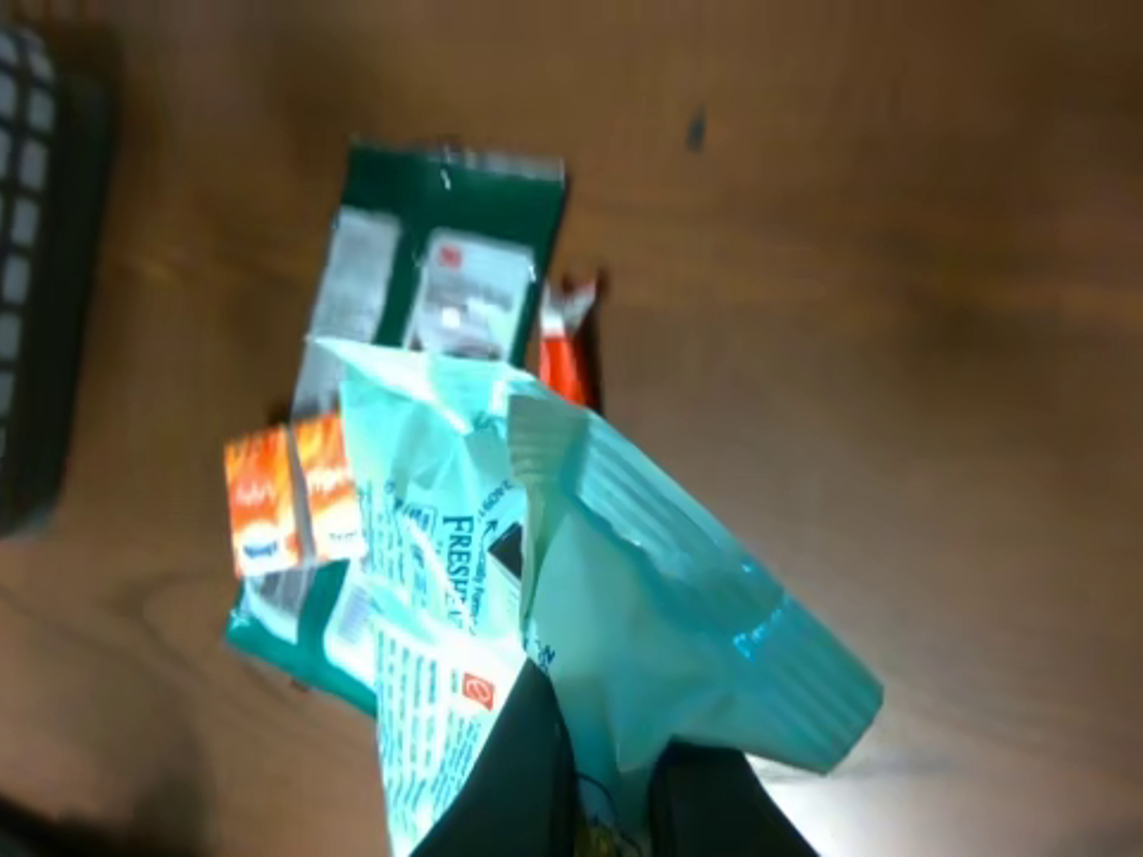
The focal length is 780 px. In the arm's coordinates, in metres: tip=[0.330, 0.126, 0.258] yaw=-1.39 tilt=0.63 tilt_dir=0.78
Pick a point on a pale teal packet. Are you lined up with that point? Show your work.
Pale teal packet: at (579, 572)
Spot straight below the gripper: (825, 549)
Offset right in the picture ≈ 0.003 m
Offset up in the picture ≈ 0.018 m, after correcting for the viewing angle (in raw pixels, the point is below the landing spot)
Picture right, in the arm's axes = (cos(yaw), sin(yaw)) = (cos(-1.39), sin(-1.39)) = (0.180, -0.984)
Picture up, in the arm's axes = (-sin(yaw), cos(yaw)) = (0.984, 0.180)
Move = offset right · picture right + offset up · picture up = 0.003 · (0.180, -0.984) + 0.018 · (0.984, 0.180) = (0.018, 0.000) m
Goal = tip + move = (0.330, 0.126) + (0.018, 0.000) = (0.348, 0.126) m
Distance to move = √(0.018² + 0.000²) = 0.018 m
Lined up (within 0.02 m)? 0.018 < 0.02, so yes
